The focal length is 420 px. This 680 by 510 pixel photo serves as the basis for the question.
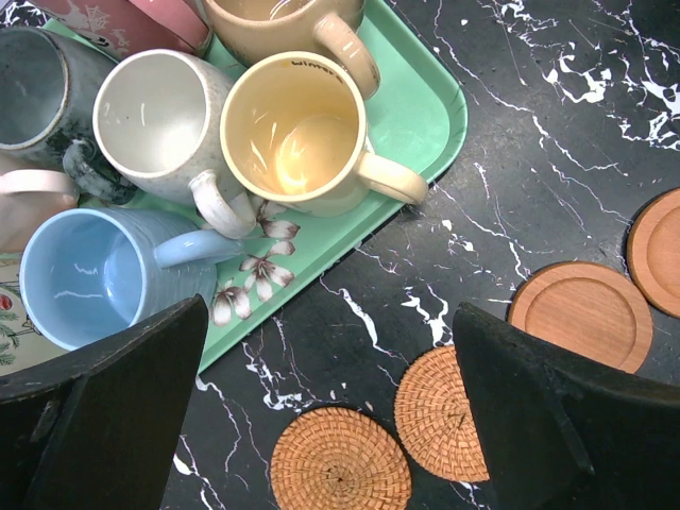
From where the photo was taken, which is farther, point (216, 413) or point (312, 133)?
point (216, 413)

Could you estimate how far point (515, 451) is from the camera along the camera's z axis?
9.7 centimetres

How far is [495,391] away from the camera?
0.109 metres

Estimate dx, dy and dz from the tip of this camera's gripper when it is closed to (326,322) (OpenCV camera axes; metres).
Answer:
(-0.002, 0.031, 0.170)

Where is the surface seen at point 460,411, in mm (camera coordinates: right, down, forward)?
(91, 110, 295)

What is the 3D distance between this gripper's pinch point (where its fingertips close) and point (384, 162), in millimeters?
107

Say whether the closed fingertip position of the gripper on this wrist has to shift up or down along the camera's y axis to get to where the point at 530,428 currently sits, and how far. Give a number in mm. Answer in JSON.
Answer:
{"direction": "down", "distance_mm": 18}

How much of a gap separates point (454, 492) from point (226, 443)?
17.9 cm

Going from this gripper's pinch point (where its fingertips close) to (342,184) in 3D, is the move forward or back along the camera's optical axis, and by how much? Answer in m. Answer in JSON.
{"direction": "forward", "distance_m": 0.075}

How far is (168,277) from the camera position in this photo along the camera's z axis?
26.5cm

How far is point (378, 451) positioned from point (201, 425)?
146 millimetres

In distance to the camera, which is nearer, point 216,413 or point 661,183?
point 661,183

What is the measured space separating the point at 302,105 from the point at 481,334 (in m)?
0.211

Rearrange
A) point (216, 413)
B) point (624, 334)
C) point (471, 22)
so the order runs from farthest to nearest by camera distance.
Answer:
point (216, 413)
point (471, 22)
point (624, 334)

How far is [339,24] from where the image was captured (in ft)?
0.769

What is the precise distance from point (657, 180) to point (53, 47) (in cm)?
39.9

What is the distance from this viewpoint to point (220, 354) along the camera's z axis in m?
0.320

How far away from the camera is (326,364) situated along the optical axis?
0.319 metres

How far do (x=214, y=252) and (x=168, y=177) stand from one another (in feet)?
0.172

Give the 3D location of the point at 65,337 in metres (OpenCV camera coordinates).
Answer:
(-0.170, 0.051, 0.263)

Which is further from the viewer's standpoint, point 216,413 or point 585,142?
point 216,413

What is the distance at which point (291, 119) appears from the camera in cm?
28.9

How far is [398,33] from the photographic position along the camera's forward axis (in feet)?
0.963

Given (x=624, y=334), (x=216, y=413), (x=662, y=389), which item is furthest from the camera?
(x=216, y=413)

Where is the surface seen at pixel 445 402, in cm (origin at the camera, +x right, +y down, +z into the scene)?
(8.1, 10.3, 29.7)

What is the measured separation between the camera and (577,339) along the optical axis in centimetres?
28.0

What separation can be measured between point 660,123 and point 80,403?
0.352 meters
